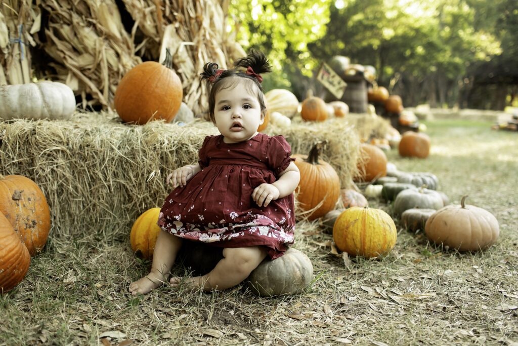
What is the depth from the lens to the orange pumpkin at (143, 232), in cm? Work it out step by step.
Opposite edges: (157, 207), (142, 257)
Real size parallel to the image plane ~ 32.2 cm
Size in the image = sqrt((157 - 142)**2 + (257 - 207)**2) = 52 px
Focal length ~ 370 px
Distance from the camera = focal length * real size / size in the image = 370 * 32.2 / 52 = 229.1 cm
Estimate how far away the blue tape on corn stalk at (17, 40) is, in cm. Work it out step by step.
Opposite edges: (19, 24), (22, 59)
Real size parallel to the image plane ~ 29.9 cm
Size in the image = sqrt((22 - 19)**2 + (59 - 24)**2) = 35 px
Distance from the camera = focal length * real size / size in the image = 370 * 29.9 / 35 = 316.1 cm
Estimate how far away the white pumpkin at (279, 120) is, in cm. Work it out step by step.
Opposite edges: (270, 116), (291, 123)
Real size parallel to the image plane ~ 24.0 cm
Size in the image = sqrt((291 - 270)**2 + (123 - 116)**2) = 22 px
Distance from the camera = focal length * real size / size in the image = 370 * 24.0 / 22 = 403.6 cm
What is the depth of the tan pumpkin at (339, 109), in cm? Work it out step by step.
Opposite edges: (327, 104), (347, 104)
Real size parallel to the image plane ~ 33.5 cm
Size in the image = 347 - 327 = 20 px
Distance from the camera = focal length * real size / size in the image = 370 * 33.5 / 20 = 619.8 cm
